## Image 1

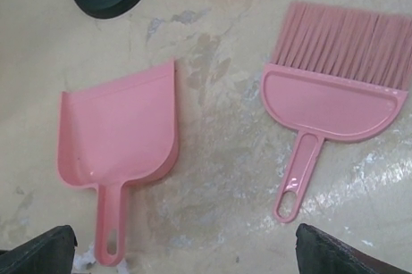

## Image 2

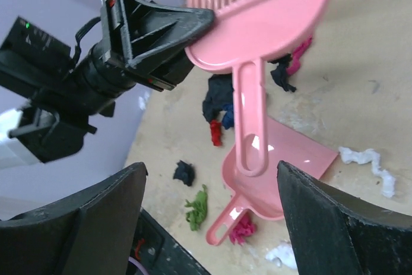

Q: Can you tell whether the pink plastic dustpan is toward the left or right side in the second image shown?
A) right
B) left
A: A
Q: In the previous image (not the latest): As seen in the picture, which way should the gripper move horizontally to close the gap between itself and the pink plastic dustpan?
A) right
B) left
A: B
